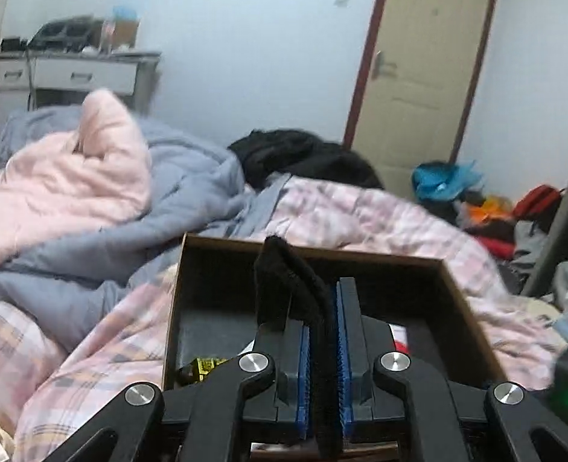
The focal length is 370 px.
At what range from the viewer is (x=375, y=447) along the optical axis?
0.791 ft

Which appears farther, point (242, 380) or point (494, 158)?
point (494, 158)

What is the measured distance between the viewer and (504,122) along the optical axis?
6.814ft

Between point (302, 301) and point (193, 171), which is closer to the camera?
point (302, 301)

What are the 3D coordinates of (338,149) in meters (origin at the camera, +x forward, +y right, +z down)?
(1.250, 0.187, -0.281)

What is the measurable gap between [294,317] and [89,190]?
0.54m

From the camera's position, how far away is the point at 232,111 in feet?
7.14

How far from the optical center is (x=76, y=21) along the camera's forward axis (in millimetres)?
1617

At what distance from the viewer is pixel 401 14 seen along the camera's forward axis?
6.678ft

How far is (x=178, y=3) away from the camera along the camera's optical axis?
5.920 ft

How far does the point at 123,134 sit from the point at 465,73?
255.2 cm

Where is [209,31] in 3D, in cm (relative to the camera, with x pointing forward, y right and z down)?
(192.0, -46.2, -115.3)

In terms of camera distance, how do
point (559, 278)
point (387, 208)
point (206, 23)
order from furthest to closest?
point (206, 23), point (559, 278), point (387, 208)

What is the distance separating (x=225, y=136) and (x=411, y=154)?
4.353 feet

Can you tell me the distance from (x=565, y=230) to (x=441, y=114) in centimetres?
154.8

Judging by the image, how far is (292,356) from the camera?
8.5cm

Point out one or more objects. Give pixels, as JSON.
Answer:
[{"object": "brown tray", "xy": [317, 256]}]

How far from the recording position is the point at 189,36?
1911 millimetres
